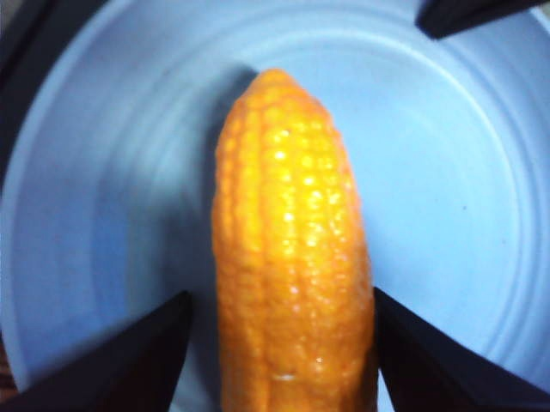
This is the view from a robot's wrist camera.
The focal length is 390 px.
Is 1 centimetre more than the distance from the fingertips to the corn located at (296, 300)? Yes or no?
no
